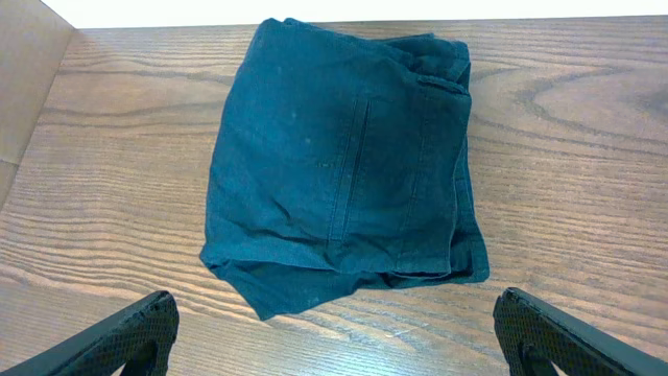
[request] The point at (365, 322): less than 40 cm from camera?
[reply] Yes.
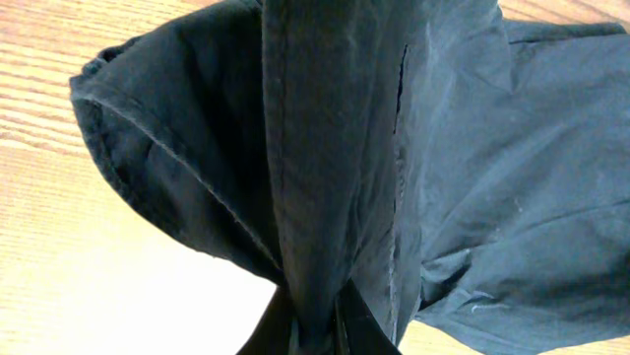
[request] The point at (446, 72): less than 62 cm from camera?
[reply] Yes.
